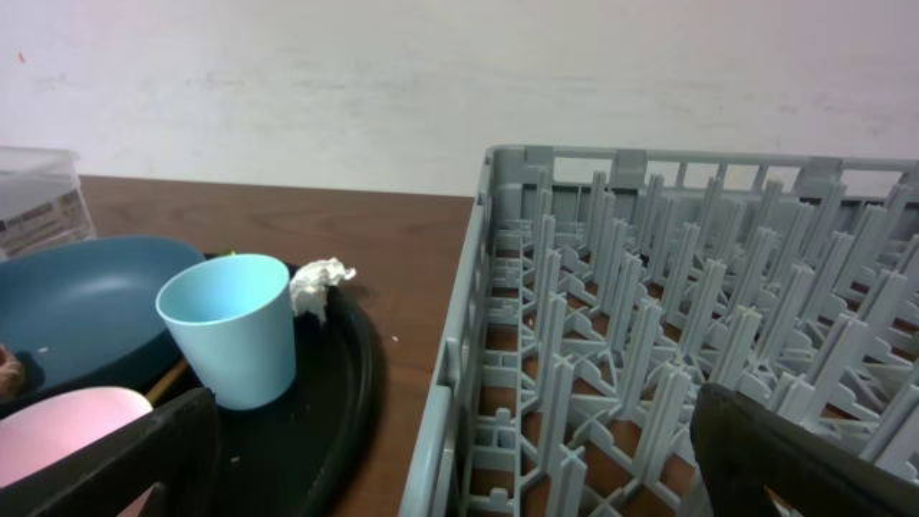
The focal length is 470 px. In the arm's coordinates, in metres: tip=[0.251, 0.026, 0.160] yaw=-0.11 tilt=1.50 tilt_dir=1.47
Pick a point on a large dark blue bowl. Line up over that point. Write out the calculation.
Large dark blue bowl: at (84, 331)
Where the gripper would land: below the image
Gap right in the image ~ -0.310 m
Gap up in the image ~ 0.232 m
Image right, in the arm's axes = (cos(yaw), sin(yaw)) = (cos(-0.11), sin(-0.11)) = (0.994, -0.110)
Image up, in the arm's axes = (-sin(yaw), cos(yaw)) = (0.110, 0.994)
Move = gap right * image right + gap up * image up = -0.310 * (0.994, -0.110) + 0.232 * (0.110, 0.994) = (-0.283, 0.265) m
Target = tip + move = (0.251, 0.026) + (-0.283, 0.265) = (-0.032, 0.291) m
Distance to move = sqrt((-0.283)**2 + 0.265**2) = 0.388 m
Lined up before moving (within 0.02 m)? 0.388 >= 0.02, so no
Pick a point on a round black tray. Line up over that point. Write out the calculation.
Round black tray: at (295, 440)
Where the gripper would land: below the image
Gap right in the image ~ -0.106 m
Gap up in the image ~ 0.133 m
Image right, in the arm's axes = (cos(yaw), sin(yaw)) = (cos(-0.11), sin(-0.11)) = (0.994, -0.110)
Image up, in the arm's axes = (-sin(yaw), cos(yaw)) = (0.110, 0.994)
Move = gap right * image right + gap up * image up = -0.106 * (0.994, -0.110) + 0.133 * (0.110, 0.994) = (-0.091, 0.144) m
Target = tip + move = (0.251, 0.026) + (-0.091, 0.144) = (0.160, 0.170) m
Distance to move = sqrt((-0.091)**2 + 0.144**2) = 0.170 m
Lined up before moving (within 0.02 m)? 0.170 >= 0.02, so no
